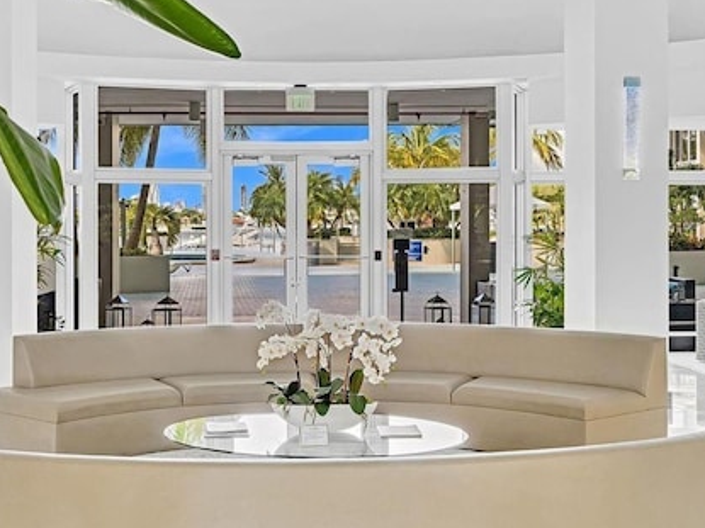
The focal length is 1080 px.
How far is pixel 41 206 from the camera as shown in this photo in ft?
7.88

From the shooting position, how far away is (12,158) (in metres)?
2.39

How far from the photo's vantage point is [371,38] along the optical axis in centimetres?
1054

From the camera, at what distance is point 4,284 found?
23.1 feet

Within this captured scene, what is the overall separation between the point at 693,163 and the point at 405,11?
5.01 metres

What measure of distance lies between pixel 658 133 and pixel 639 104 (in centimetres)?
24

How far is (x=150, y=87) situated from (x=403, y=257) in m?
3.41

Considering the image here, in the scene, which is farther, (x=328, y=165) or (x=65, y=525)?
(x=328, y=165)

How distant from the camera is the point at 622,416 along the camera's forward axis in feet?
19.7

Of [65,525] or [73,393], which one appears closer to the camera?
[65,525]

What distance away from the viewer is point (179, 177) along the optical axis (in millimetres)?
11851

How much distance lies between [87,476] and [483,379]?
4.05 metres

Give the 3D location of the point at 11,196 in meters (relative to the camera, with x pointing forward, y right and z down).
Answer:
(7.05, -2.27, -0.45)

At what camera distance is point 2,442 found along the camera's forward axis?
5934 mm

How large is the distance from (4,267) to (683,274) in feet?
28.0

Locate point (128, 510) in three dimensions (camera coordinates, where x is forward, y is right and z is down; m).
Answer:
(2.95, -0.62, 0.68)

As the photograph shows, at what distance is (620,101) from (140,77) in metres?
5.95

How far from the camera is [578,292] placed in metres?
7.28

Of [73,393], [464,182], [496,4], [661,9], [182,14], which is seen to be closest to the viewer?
[182,14]

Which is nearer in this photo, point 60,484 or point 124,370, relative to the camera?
point 60,484

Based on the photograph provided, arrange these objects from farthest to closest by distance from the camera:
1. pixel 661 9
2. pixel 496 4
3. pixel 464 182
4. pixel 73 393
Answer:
pixel 464 182 > pixel 496 4 > pixel 661 9 > pixel 73 393

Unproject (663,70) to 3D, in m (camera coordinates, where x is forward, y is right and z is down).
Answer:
(7.20, 2.05, -1.28)

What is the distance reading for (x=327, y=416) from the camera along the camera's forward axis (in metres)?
5.31
